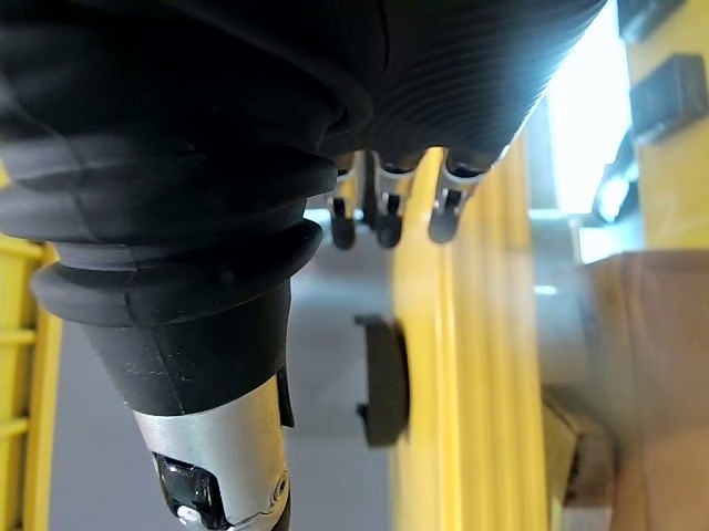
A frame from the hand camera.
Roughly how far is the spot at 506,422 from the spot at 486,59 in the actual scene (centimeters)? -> 19.6
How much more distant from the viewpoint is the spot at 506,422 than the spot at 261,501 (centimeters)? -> 11.3
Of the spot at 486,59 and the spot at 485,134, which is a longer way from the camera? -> spot at 485,134
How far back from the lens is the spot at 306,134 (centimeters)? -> 6.4
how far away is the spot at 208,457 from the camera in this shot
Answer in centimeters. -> 7.8
